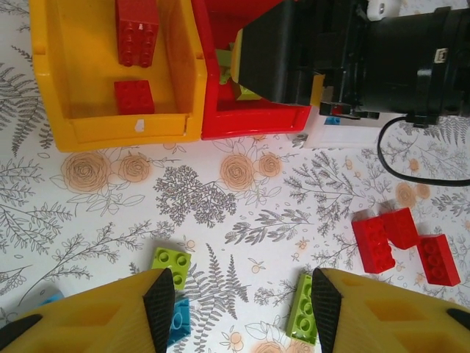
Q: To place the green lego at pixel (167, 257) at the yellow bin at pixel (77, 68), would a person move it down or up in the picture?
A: Up.
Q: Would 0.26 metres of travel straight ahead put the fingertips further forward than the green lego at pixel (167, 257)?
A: Yep.
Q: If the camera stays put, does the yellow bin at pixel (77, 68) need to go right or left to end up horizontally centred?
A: Right.
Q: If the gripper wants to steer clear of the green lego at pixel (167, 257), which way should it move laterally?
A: Right.
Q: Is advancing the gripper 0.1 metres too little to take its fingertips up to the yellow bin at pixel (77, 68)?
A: Yep.
